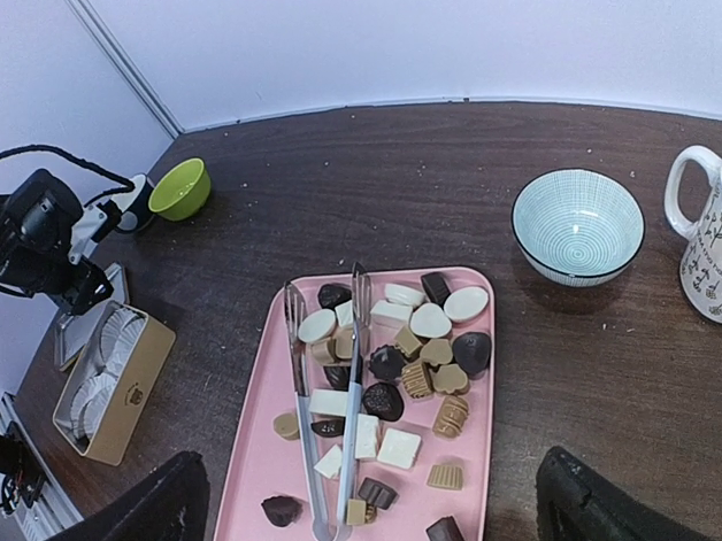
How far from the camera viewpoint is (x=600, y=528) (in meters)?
0.06

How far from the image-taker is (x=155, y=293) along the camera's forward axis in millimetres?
507

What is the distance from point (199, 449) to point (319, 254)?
247 mm

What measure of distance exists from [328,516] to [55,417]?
386 mm

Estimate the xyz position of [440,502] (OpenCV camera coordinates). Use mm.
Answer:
(58, 169, 246)

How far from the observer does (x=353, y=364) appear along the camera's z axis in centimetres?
30.7

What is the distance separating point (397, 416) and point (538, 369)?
11.8cm

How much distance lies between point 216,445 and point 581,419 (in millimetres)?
325

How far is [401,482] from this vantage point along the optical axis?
0.870 ft

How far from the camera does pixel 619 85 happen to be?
399 mm

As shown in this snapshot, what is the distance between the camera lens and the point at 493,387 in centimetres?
28.5

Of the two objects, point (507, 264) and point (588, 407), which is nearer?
point (588, 407)

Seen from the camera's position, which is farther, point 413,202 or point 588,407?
point 413,202

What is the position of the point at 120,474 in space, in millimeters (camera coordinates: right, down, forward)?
(-282, 239, 352)

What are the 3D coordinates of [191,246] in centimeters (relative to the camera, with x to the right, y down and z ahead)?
(-24.7, -3.5, 53.3)

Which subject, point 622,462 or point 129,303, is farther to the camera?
point 129,303

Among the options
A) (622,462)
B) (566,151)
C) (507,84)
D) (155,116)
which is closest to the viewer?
(622,462)

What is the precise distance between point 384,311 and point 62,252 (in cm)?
36.0

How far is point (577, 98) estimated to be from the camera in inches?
17.29

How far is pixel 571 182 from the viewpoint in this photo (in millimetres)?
303

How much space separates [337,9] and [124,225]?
1.592 ft

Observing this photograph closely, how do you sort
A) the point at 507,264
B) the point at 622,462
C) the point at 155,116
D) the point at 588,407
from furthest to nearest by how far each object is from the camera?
the point at 155,116, the point at 507,264, the point at 588,407, the point at 622,462

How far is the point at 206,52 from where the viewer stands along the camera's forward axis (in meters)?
0.62
